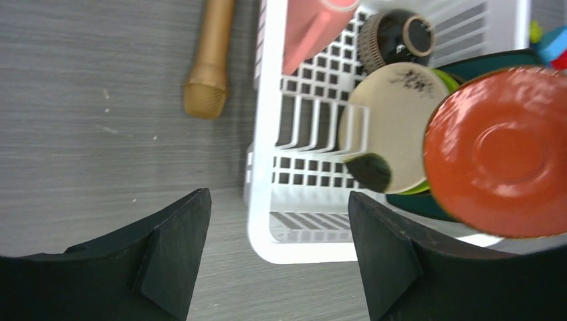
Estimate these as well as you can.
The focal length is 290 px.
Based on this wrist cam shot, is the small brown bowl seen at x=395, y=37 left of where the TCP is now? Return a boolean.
false
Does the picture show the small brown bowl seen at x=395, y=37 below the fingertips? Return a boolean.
false
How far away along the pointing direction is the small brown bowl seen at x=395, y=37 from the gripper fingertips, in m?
roughly 0.276 m
